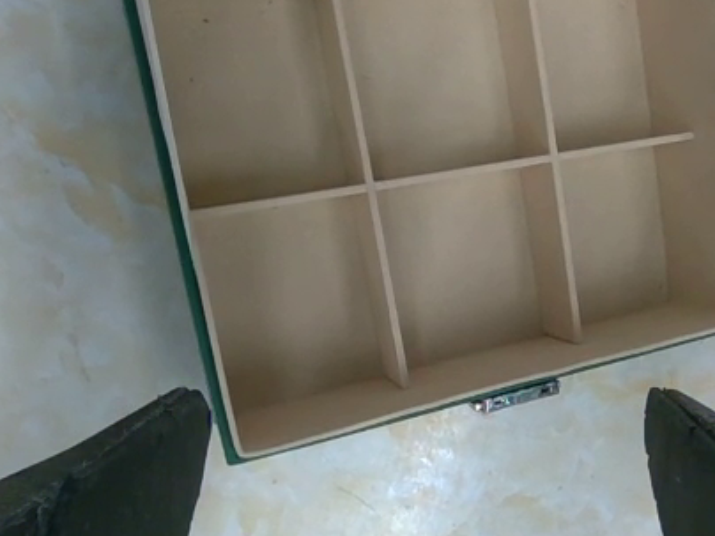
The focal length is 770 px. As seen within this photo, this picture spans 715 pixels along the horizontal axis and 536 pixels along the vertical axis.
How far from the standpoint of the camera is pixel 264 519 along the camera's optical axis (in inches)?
13.04

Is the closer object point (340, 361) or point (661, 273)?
point (340, 361)

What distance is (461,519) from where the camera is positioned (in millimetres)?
353

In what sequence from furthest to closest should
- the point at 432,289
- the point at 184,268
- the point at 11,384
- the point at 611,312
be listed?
the point at 611,312 > the point at 432,289 > the point at 11,384 > the point at 184,268

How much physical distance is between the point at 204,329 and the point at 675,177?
22.6cm

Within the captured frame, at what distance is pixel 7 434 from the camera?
1.002ft

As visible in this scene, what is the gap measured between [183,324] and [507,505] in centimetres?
17.4

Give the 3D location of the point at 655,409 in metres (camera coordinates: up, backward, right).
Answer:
(-0.026, -0.137, 0.056)

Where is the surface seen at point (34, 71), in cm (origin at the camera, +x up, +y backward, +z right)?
(7.3, -30.0, -12.0)

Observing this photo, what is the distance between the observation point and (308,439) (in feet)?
0.877

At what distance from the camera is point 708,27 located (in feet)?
1.008

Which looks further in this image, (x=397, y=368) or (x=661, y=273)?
(x=661, y=273)

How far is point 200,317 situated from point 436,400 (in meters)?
0.089

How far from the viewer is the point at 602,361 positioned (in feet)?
0.975

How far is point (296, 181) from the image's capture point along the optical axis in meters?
0.320

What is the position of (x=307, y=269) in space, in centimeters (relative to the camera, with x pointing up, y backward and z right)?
(-0.1, -32.3, -2.0)

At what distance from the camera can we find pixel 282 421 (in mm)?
292

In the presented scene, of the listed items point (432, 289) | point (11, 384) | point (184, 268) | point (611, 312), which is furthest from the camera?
point (611, 312)

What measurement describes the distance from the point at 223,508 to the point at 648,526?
0.216 m

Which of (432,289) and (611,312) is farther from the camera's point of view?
(611,312)

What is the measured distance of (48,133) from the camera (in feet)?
0.992

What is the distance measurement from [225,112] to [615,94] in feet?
0.584
